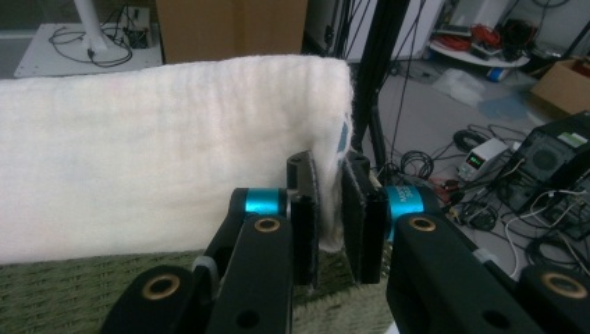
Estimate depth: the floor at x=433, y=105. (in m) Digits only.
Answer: 2.00
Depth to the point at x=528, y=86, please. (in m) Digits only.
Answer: 2.34
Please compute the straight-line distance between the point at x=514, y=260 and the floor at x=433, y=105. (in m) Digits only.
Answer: 1.14
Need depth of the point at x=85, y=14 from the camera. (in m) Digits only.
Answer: 1.57
